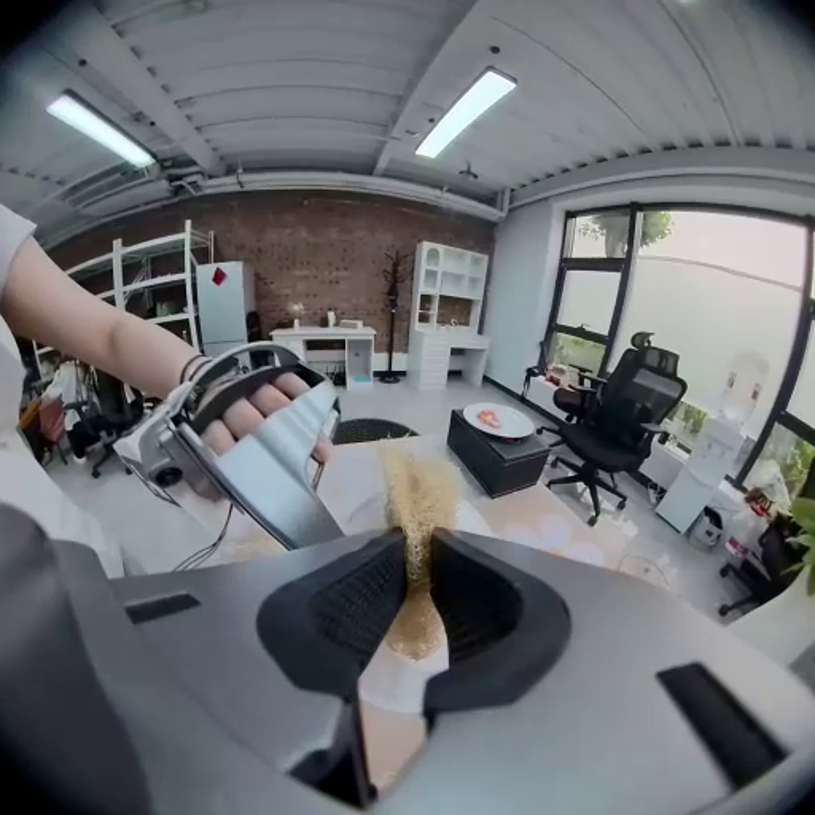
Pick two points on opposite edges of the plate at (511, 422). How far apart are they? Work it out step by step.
Real span ≈ 15.9 cm
Edge pixels: (463, 411), (534, 429)
Span in pixels = √((534 - 463)² + (429 - 411)²) = 73 px
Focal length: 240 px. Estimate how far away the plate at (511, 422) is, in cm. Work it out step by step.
Distance from the camera = focal length × real span / span in pixels = 240 × 15.9 / 73 = 52.3 cm
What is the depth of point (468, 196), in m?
2.73
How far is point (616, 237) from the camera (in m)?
1.79
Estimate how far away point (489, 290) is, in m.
3.44
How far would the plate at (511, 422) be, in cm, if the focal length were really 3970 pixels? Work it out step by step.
Distance from the camera = focal length × real span / span in pixels = 3970 × 15.9 / 73 = 864.7 cm
